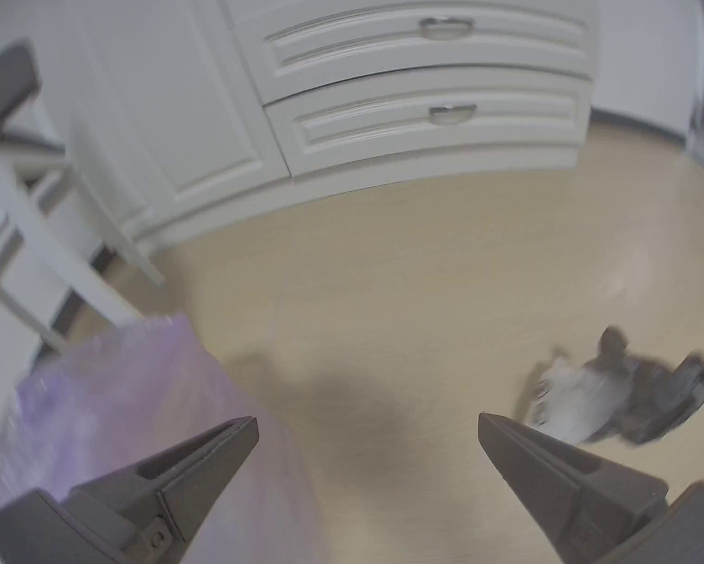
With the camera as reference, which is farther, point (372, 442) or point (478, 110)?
point (478, 110)

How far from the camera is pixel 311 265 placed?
17.93 inches

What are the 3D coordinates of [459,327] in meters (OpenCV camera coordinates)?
(0.144, 0.060, 0.301)

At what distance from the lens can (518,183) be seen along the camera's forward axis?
0.497 meters

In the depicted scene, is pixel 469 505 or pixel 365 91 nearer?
pixel 469 505

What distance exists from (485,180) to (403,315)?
437mm

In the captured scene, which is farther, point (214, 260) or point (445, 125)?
point (214, 260)

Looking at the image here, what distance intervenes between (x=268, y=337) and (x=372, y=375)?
177 millimetres

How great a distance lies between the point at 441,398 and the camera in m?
0.248

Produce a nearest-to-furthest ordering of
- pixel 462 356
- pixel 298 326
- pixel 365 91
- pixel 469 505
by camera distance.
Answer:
pixel 469 505 < pixel 462 356 < pixel 298 326 < pixel 365 91

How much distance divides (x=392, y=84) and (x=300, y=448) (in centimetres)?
63.3

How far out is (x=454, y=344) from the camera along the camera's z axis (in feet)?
0.945

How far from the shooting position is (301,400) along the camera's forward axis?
11.19 inches

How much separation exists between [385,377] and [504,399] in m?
0.145

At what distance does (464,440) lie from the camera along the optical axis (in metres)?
0.211

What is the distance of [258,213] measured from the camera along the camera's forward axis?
66.2cm

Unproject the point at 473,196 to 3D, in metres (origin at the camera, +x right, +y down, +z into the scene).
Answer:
(0.270, -0.194, 0.492)

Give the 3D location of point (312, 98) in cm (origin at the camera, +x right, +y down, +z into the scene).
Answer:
(-8.4, -38.1, 43.4)

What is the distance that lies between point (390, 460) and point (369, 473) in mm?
27

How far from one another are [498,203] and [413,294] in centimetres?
30.9

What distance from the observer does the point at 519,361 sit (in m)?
0.250

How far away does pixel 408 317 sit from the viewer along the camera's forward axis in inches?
13.05

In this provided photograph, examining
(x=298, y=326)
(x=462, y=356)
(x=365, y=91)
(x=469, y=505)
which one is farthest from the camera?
(x=365, y=91)
